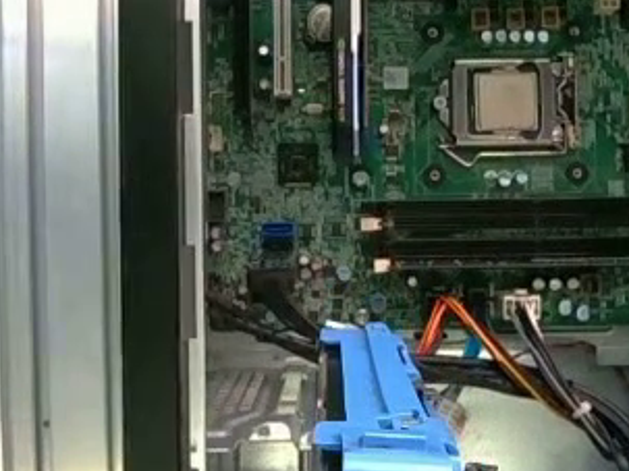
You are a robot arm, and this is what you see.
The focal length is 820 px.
Query: The surface at (275,416) — depth in millimetres? Answer in JSON.
Result: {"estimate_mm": 327}
Query: The surface at (198,152) — depth in millimetres? Answer in JSON.
Result: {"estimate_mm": 280}
Query: The surface at (243,42) — depth in millimetres? Answer in JSON.
Result: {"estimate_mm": 423}
Query: The surface at (185,382) — depth in millimetres? Answer in JSON.
Result: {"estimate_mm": 280}
Query: The surface at (333,233) — depth in millimetres? Answer in JSON.
Result: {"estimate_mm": 427}
Query: The surface at (154,463) — depth in millimetres? Answer in JSON.
Result: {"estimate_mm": 276}
Query: Depth to the surface at (106,30), please. Use millimetres. Answer in JSON.
Result: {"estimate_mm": 443}
Query: How far do you reckon the surface at (154,463) is from the surface at (333,233) in millimetres? Answer in JSON.
Result: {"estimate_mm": 181}
